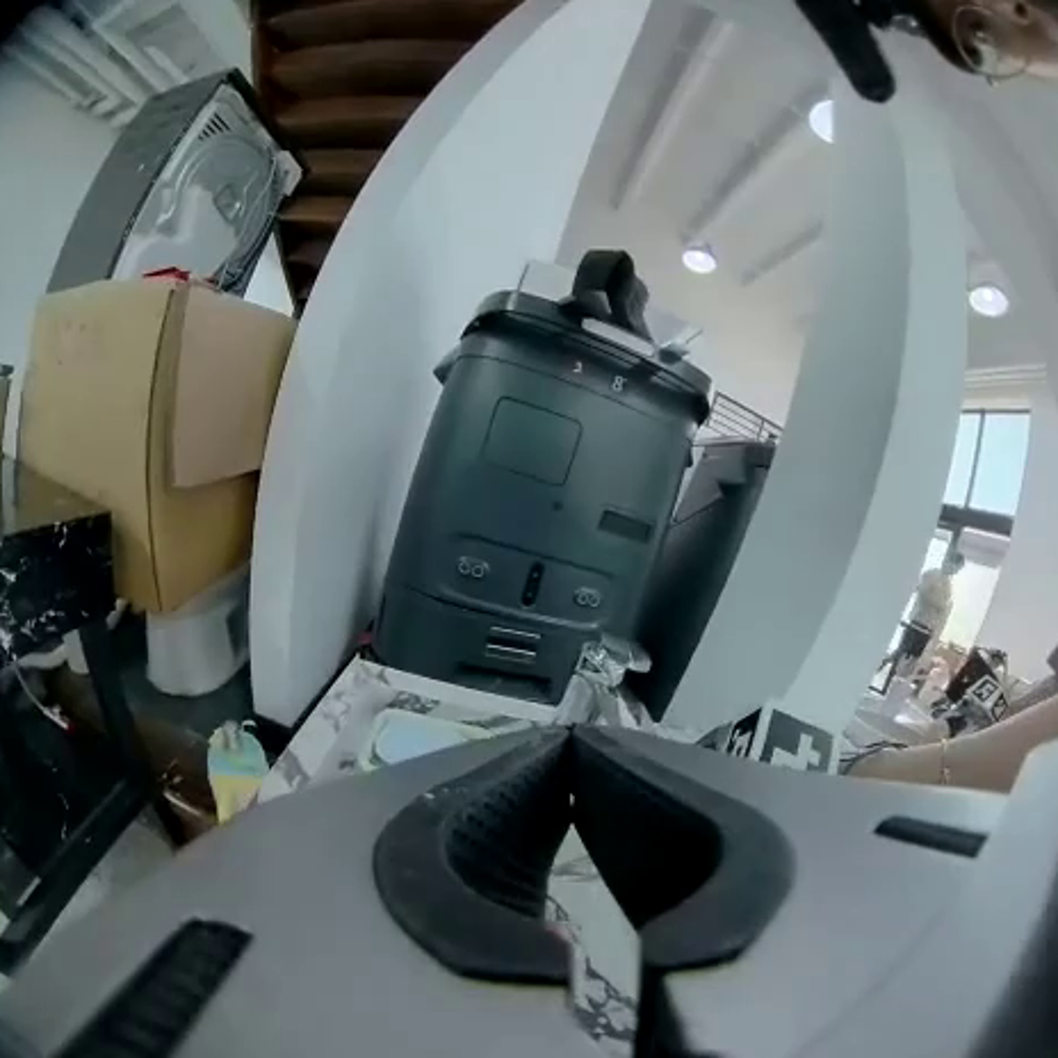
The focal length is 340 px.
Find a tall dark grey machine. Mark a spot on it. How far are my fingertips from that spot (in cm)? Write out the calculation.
Where the fingertips would meet: pixel (590, 723), depth ≈ 11.0 cm
Tall dark grey machine: pixel (552, 505), depth ≈ 61.6 cm
Ahead = object depth - fingertip depth = 61.6 - 11.0 = 50.6 cm
Right of the fingertips ≈ -3.3 cm
Down from the fingertips ≈ -16.4 cm
Distance = √(ahead² + right² + down²) = √(50.6² + (-3.3)² + (-16.4)²) = 53.3 cm
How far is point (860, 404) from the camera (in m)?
0.39
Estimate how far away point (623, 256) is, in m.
0.53
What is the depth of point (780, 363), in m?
4.62
